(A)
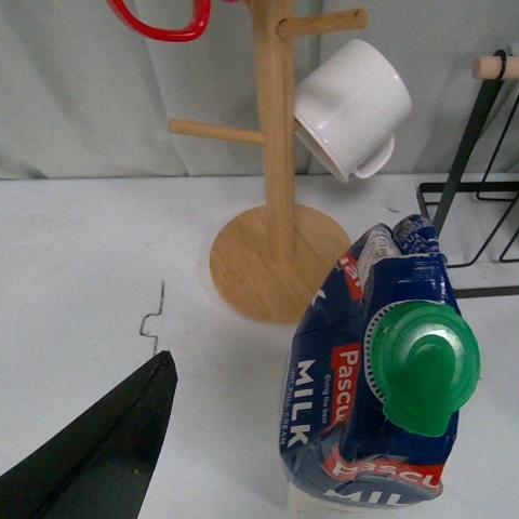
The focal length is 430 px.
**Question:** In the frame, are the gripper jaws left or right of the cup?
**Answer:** left

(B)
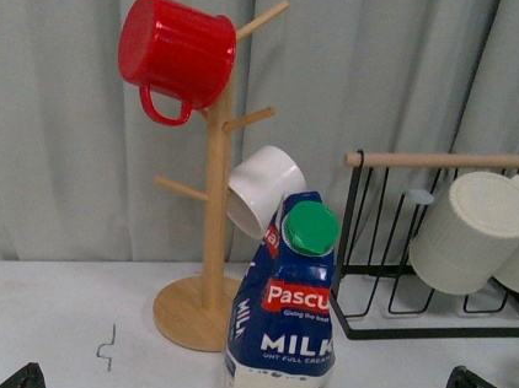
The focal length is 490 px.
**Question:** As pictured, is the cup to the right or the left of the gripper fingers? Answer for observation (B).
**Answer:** left

